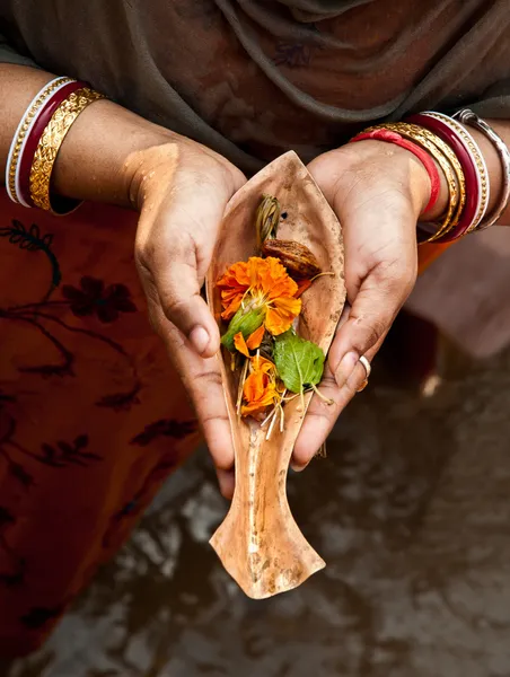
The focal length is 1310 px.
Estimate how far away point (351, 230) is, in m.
0.646
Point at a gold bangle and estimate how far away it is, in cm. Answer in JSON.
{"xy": [55, 143], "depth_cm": 64.2}
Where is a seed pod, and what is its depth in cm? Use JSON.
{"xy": [292, 257], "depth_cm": 65.1}
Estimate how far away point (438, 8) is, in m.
0.640
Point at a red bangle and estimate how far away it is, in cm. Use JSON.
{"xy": [466, 169], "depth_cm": 67.3}
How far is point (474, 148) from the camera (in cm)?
67.3
